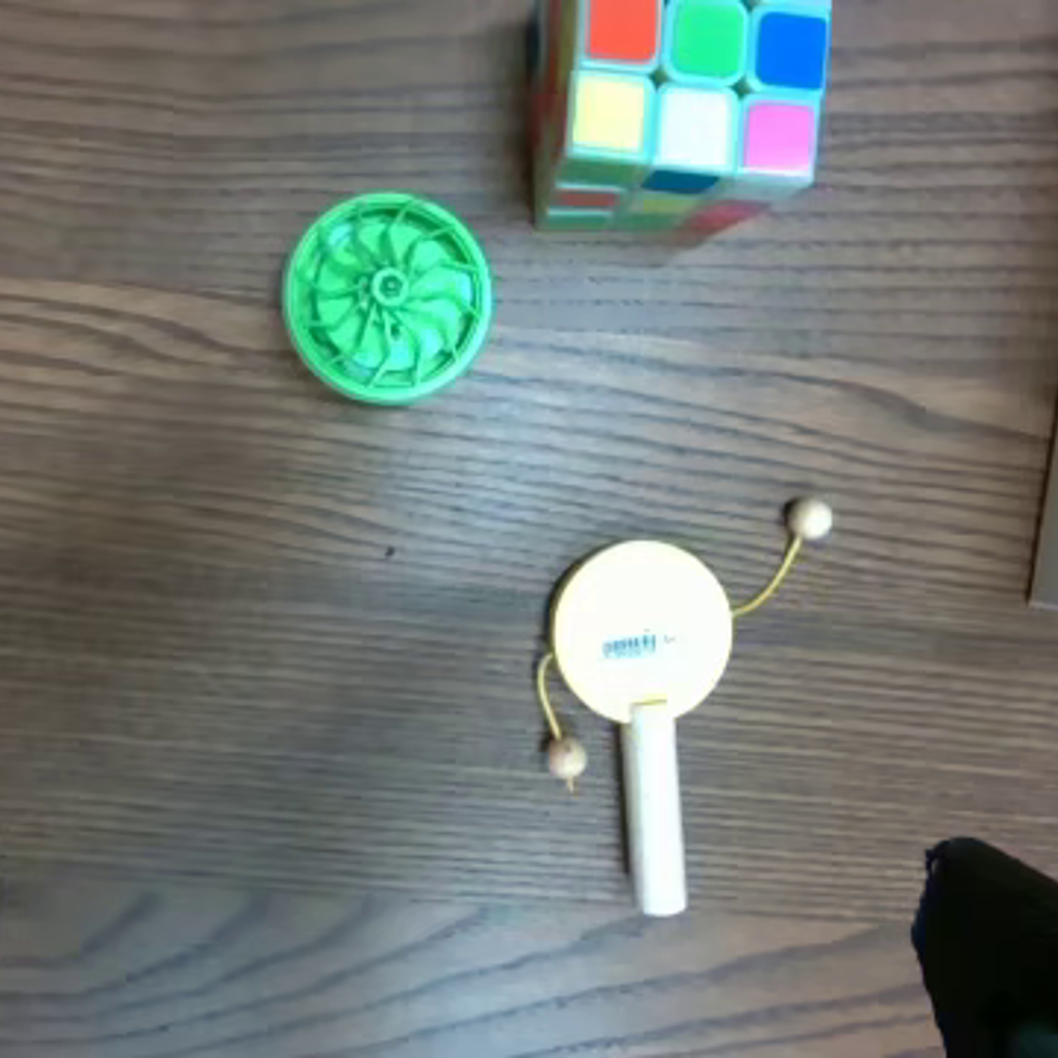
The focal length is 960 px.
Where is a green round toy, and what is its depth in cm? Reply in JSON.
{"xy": [386, 268], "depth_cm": 23.2}
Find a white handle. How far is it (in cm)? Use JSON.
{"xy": [653, 818], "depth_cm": 26.1}
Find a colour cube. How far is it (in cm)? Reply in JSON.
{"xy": [680, 83], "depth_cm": 20.3}
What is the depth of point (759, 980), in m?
0.284
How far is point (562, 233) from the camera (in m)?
0.260
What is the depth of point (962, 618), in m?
0.281
